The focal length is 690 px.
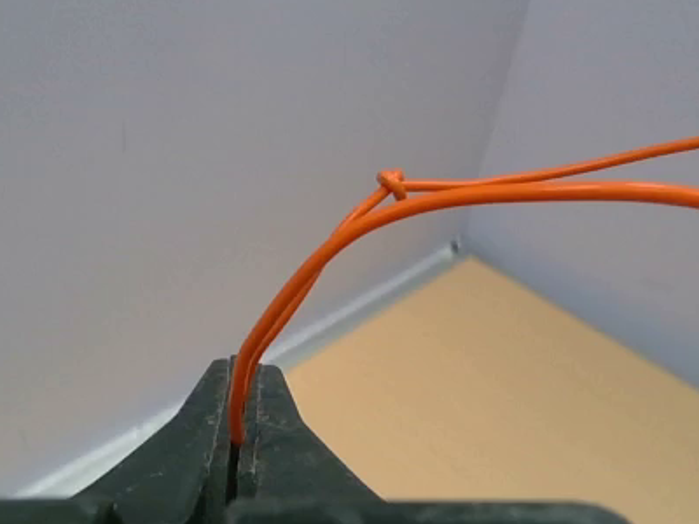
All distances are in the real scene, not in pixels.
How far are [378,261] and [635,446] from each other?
35.9 cm

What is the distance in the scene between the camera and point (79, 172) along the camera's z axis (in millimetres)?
484

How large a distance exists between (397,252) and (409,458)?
0.974 feet

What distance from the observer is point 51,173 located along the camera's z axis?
1.527ft

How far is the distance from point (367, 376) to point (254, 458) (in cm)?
70.9

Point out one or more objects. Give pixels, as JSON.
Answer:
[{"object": "orange cable", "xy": [388, 186]}]

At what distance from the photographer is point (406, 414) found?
75.0 centimetres

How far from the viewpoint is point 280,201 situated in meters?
0.68

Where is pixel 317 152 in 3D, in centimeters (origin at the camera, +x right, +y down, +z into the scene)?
(-3.3, -10.7, 68.1)

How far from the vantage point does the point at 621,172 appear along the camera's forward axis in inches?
33.05

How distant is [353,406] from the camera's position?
2.459ft

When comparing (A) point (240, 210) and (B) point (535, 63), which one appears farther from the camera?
(B) point (535, 63)

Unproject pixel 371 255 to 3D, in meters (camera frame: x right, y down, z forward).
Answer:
(0.025, -0.007, 0.863)

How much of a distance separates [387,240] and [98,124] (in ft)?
1.51

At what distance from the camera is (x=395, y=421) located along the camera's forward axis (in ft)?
2.43

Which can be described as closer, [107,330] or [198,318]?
[107,330]

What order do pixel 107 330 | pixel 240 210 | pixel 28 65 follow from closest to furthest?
pixel 28 65 < pixel 107 330 < pixel 240 210

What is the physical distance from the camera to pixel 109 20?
1.462 ft
